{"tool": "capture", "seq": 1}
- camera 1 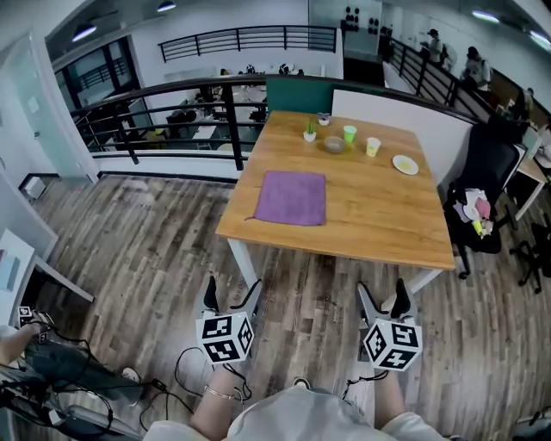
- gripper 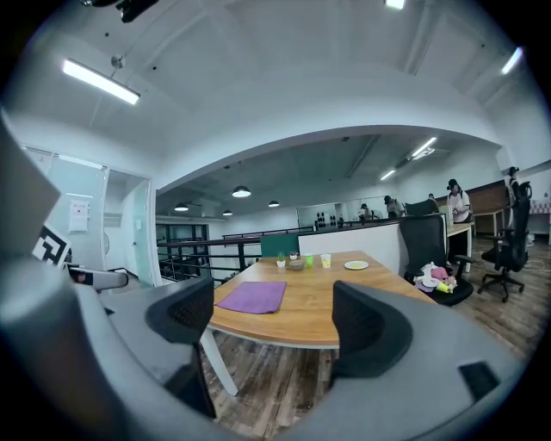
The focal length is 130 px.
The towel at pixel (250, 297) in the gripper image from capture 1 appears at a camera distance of 0.57 m.
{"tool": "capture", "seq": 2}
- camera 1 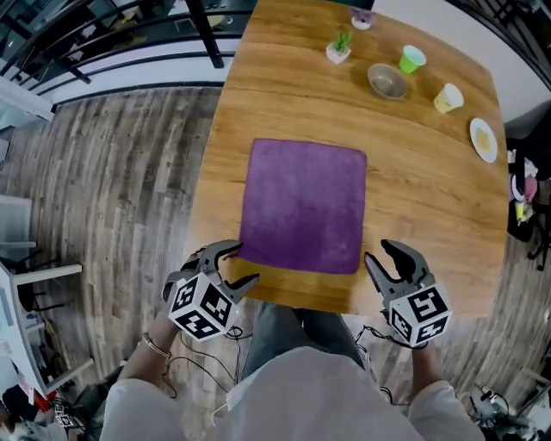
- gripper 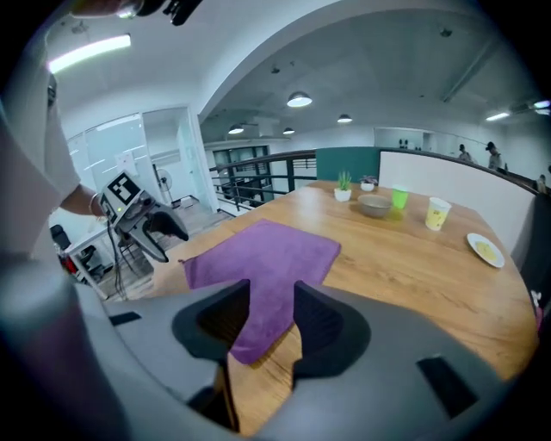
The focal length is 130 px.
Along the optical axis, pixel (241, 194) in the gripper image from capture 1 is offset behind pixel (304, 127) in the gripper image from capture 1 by 2.20 m.
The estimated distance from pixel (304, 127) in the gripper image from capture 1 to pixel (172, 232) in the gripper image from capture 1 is 6.67 m.
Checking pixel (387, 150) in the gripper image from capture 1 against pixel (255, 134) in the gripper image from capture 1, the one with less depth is pixel (255, 134) in the gripper image from capture 1.
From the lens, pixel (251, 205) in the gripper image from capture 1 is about 6.33 m away.
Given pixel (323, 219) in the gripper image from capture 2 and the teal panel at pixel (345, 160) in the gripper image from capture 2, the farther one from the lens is the teal panel at pixel (345, 160) in the gripper image from capture 2.
